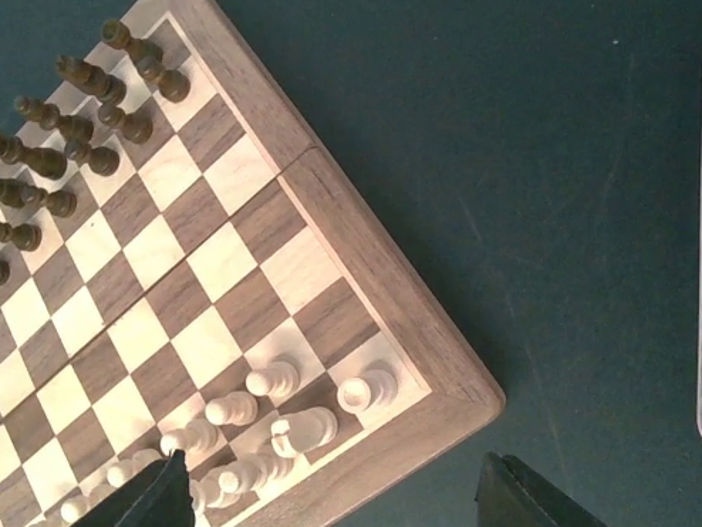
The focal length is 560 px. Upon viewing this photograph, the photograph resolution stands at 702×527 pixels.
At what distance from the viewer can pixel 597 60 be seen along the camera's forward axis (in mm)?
249

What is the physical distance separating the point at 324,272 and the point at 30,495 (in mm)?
211

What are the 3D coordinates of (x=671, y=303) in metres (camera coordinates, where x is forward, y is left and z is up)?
(0.227, -0.127, -0.016)

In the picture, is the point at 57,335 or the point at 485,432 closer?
the point at 485,432

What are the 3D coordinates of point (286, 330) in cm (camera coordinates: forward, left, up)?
(25.3, 3.0, -3.1)

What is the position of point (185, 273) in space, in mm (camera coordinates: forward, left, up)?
(275, 83, -5)

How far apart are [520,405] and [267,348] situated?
114mm

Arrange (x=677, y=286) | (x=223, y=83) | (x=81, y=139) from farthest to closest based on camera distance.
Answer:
(x=81, y=139)
(x=223, y=83)
(x=677, y=286)

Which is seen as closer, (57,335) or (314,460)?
(314,460)

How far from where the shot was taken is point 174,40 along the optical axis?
29.7 centimetres

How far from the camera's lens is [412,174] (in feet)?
0.884

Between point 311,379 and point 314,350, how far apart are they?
0.044 ft

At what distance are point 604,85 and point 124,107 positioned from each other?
9.44 inches

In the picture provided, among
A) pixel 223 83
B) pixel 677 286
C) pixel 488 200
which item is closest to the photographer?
pixel 677 286

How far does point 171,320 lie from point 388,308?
0.369 feet

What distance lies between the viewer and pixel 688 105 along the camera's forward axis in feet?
0.771

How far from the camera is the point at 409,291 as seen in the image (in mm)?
236

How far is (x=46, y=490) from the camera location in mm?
287

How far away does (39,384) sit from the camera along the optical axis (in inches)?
11.74

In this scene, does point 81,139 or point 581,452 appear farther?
point 81,139

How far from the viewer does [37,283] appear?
12.12 inches

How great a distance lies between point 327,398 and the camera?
242mm

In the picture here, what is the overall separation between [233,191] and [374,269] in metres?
0.082
